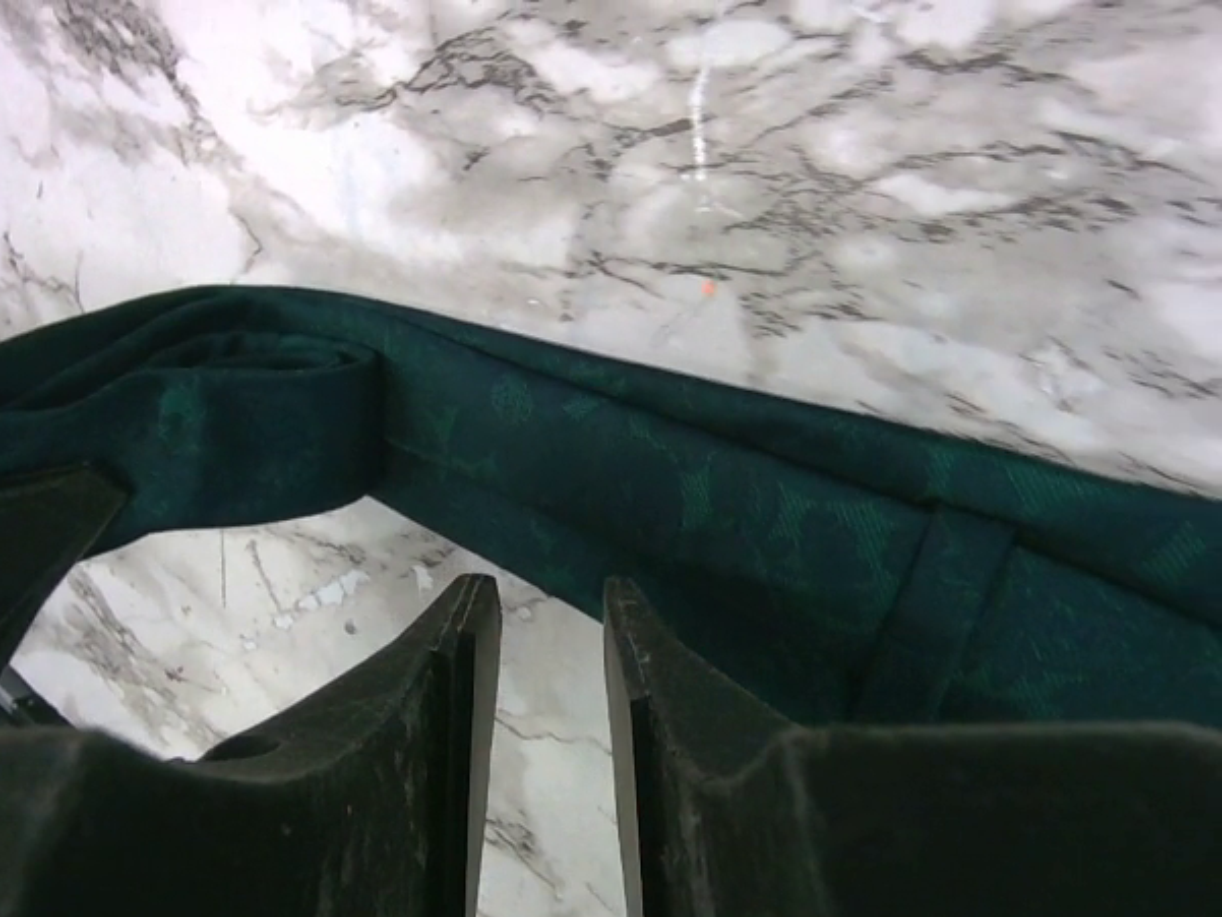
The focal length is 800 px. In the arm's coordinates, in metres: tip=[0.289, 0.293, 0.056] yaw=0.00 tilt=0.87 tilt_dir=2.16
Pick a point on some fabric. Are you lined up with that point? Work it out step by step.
Fabric: pixel (877, 570)
Going straight down, the gripper lands at: (629, 560)
Error right in the image ~ 0.052 m
Error up in the image ~ 0.005 m
Image right, in the arm's axes = (cos(yaw), sin(yaw)) = (cos(0.00), sin(0.00)) = (1.000, 0.000)
Image up, in the arm's axes = (-sin(yaw), cos(yaw)) = (0.000, 1.000)
Move = error right * image right + error up * image up = 0.052 * (1.000, 0.000) + 0.005 * (0.000, 1.000) = (0.052, 0.005) m
New position = tip + move = (0.289, 0.293) + (0.052, 0.005) = (0.341, 0.298) m
Length of the move = sqrt(0.052**2 + 0.005**2) = 0.052 m
Lined up (within 0.02 m)? 0.052 >= 0.02, so no
